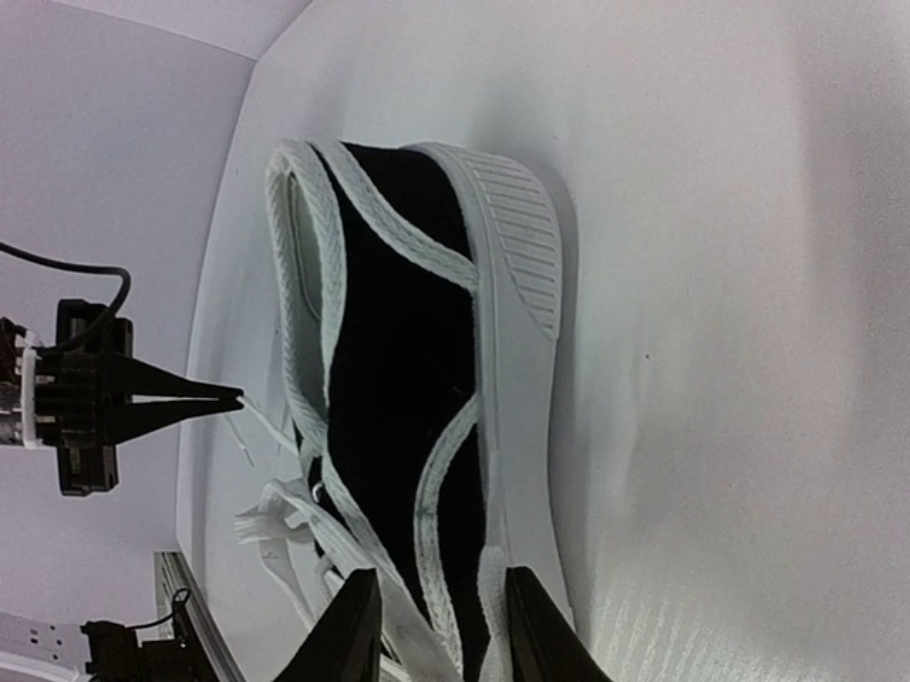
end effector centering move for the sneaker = 1 centimeter left; 5 centimeters up.
